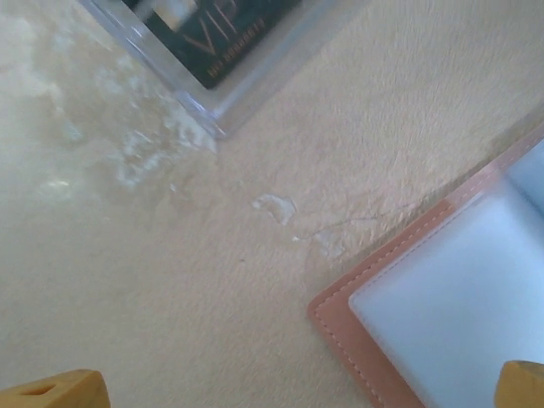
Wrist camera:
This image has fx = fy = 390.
(1) Are the gripper and the card holder near (490, 281) aligned to within 2.9 centimetres? Answer yes or no.
Solution: no
(2) Relative to the hand, does the dark VIP card near (210, 34) fall on the left or right? Answer in a sentence.
Solution: To bring the tool in line with the dark VIP card near (210, 34), nudge it left.
(3) Camera-to-dark VIP card near (210, 34) range in cm? Answer in a sentence.
Solution: The dark VIP card near (210, 34) appears at a camera distance of 12.3 centimetres.
(4) Range to the card holder near (490, 281) in cm? Answer in a sentence.
Solution: From where the picture was taken, the card holder near (490, 281) is about 11.6 centimetres away.
